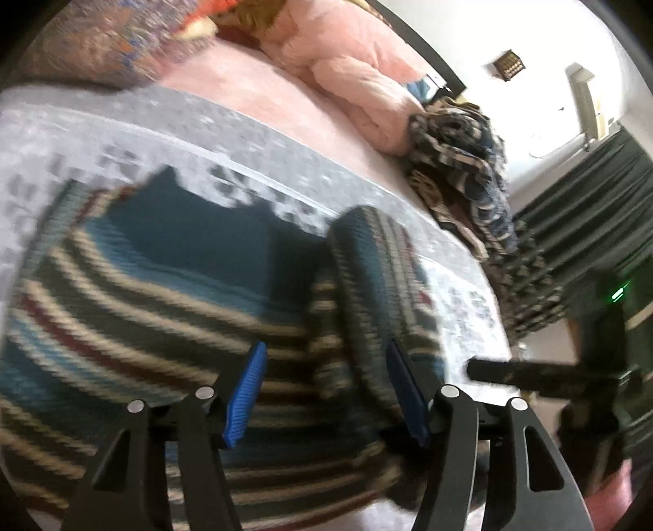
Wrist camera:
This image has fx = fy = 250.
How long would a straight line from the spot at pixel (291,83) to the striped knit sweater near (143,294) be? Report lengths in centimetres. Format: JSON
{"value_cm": 73.7}
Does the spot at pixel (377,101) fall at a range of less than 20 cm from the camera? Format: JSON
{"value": false}
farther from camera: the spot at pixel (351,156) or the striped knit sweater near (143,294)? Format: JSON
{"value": "spot at pixel (351,156)"}
